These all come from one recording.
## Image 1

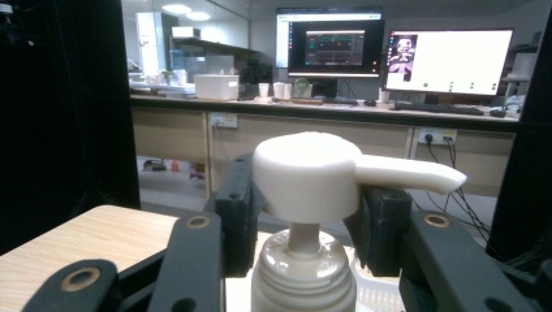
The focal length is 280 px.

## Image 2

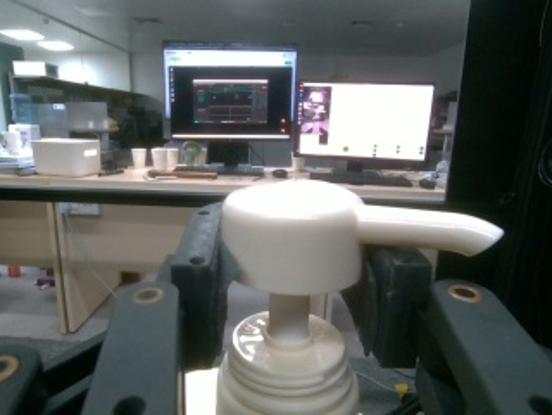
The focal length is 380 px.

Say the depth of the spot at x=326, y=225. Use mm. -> 79 millimetres
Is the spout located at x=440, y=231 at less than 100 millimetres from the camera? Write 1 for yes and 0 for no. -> 1
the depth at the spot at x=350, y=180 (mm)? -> 1691 millimetres
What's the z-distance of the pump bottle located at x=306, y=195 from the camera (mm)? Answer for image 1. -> 79 millimetres
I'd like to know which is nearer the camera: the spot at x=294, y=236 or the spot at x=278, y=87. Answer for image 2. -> the spot at x=294, y=236
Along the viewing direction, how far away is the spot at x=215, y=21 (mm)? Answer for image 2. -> 4086 millimetres
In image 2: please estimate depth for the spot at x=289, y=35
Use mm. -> 4056 millimetres
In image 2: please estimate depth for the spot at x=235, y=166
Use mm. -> 1924 millimetres
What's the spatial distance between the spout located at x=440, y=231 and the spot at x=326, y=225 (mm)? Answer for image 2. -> 25 millimetres
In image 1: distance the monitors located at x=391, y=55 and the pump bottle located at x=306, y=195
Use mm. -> 1878 millimetres
